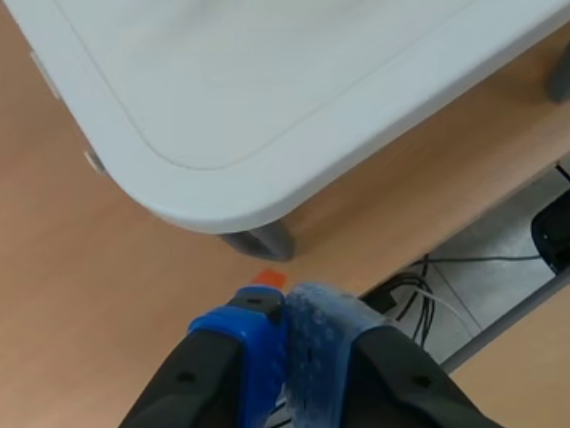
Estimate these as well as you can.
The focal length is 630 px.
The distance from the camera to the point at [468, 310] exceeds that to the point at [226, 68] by 76 cm.
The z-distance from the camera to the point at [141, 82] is 28 cm.
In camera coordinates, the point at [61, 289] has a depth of 51 cm.
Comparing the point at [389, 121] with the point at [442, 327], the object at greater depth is the point at [442, 327].
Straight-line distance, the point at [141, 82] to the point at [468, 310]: 87 cm.
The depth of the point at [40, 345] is 50 cm.
